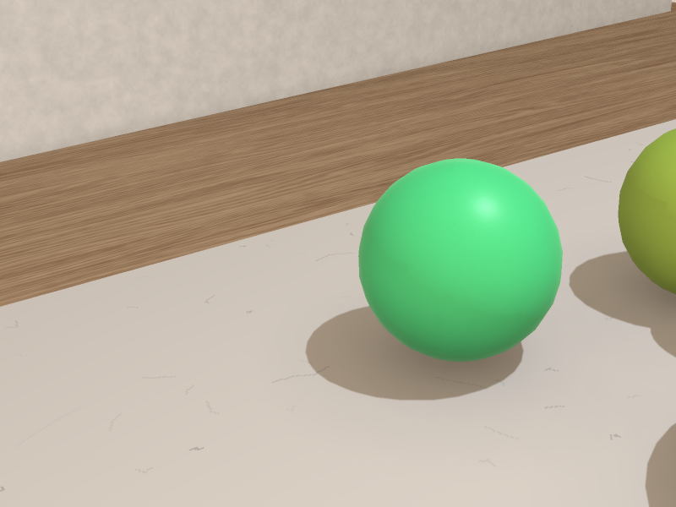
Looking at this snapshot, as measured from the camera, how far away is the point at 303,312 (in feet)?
0.952

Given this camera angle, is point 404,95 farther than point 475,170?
Yes

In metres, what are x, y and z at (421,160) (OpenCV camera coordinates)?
(0.266, -0.298, 2.864)

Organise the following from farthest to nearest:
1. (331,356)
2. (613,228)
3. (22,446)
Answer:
(613,228) > (331,356) > (22,446)

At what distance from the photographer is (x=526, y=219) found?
0.231 m

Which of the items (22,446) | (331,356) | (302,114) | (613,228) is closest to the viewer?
(22,446)

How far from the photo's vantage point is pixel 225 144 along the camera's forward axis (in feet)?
10.278

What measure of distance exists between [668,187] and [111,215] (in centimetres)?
239.3

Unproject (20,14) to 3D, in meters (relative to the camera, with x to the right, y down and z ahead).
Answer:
(-1.046, -0.787, 2.960)

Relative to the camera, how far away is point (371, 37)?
389.3 centimetres

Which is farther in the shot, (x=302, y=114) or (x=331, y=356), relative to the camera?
(x=302, y=114)

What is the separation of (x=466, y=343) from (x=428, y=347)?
1.1 cm

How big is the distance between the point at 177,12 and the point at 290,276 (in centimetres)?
316.9

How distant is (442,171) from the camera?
0.784 feet

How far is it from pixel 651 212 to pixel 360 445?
0.114 metres

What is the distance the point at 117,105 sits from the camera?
3.263 meters

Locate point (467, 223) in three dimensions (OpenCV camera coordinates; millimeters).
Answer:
(33, -8, 226)

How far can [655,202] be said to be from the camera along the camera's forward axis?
264 mm

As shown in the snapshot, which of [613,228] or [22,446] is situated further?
[613,228]

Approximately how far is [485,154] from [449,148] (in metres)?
0.135

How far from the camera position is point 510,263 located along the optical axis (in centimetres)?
22.6

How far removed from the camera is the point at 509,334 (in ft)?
0.773
